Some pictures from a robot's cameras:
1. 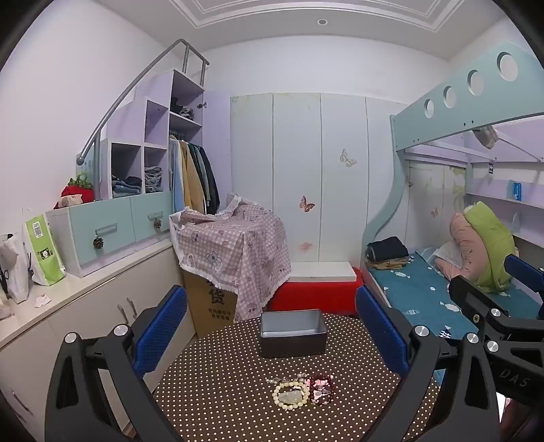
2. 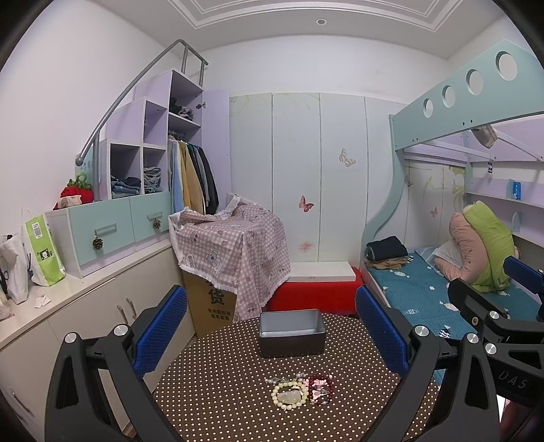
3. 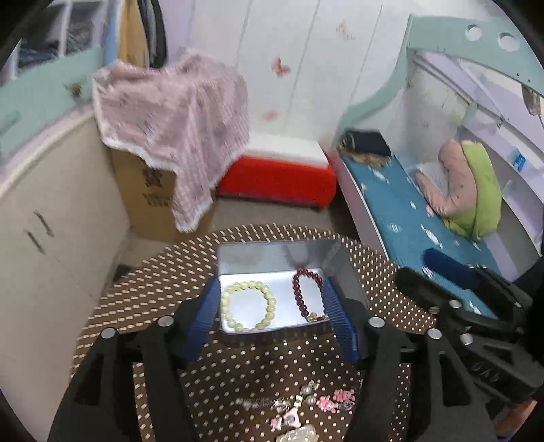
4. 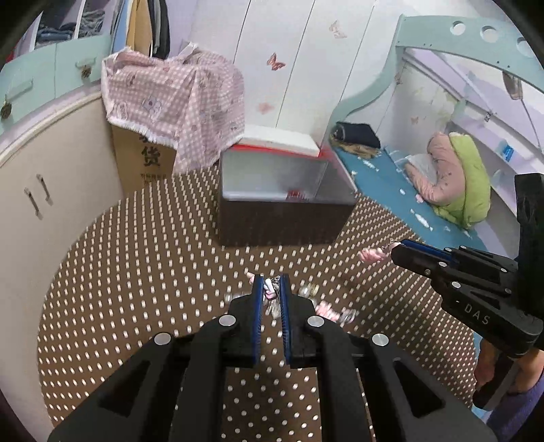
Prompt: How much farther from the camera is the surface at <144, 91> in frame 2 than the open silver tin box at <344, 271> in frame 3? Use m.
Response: 0.87

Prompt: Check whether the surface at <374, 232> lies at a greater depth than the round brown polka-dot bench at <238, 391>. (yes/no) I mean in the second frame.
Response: Yes.

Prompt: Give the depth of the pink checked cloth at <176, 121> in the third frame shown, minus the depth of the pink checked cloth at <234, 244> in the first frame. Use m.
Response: -0.46

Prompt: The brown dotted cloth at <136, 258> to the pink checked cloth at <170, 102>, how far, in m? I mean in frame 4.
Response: 0.68

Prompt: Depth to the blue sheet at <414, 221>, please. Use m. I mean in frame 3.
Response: 0.95

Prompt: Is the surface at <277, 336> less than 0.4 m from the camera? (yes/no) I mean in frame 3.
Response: Yes.

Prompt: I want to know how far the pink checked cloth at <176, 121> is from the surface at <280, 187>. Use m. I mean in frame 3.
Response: 0.84

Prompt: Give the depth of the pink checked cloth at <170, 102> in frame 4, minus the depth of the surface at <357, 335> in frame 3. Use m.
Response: 0.53

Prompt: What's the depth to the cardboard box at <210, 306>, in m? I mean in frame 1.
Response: 1.21

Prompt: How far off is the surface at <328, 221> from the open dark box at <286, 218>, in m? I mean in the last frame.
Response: 0.05

